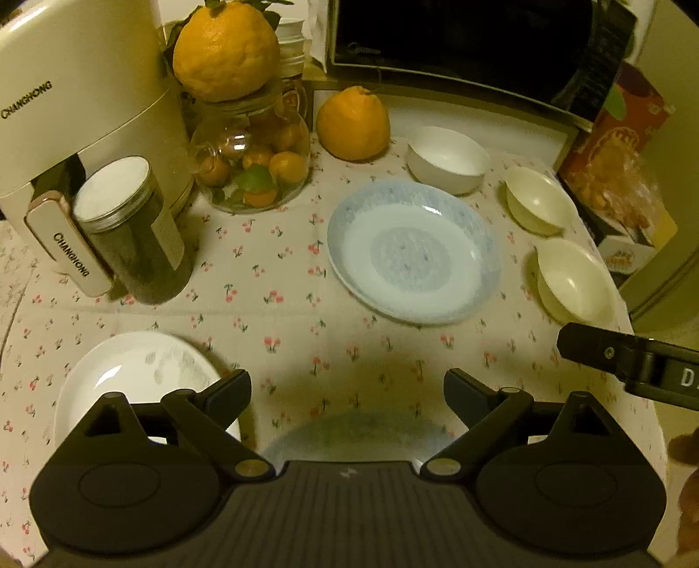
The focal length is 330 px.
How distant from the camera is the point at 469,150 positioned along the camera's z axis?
0.38 m

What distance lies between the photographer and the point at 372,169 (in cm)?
38.5

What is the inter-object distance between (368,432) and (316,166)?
30.5cm

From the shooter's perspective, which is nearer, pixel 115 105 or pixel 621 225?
pixel 115 105

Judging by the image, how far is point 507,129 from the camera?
1.442ft

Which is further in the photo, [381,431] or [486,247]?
[486,247]

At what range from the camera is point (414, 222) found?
332 millimetres

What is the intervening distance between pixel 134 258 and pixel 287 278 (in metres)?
0.14

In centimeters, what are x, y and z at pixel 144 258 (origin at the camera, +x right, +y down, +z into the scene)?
(-15.8, -2.9, 21.8)

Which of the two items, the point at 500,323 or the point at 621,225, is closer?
the point at 500,323

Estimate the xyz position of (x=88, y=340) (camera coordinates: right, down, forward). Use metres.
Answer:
(-0.245, 0.042, 0.233)

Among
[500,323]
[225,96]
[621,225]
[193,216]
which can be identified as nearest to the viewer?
[225,96]

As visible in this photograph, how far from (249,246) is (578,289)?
366 mm

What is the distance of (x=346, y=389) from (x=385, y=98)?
1.300 ft

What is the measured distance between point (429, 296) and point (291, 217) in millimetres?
158

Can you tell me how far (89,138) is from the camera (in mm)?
172

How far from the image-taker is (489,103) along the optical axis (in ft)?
1.32

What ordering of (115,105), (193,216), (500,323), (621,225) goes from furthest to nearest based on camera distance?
(621,225)
(193,216)
(500,323)
(115,105)

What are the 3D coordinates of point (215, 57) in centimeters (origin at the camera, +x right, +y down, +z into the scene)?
(-10.0, -18.1, 18.1)

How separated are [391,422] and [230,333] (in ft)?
0.48

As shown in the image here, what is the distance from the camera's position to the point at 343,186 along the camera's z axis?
357mm

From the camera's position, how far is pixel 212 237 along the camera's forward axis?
30.5cm

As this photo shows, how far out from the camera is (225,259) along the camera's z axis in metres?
0.29
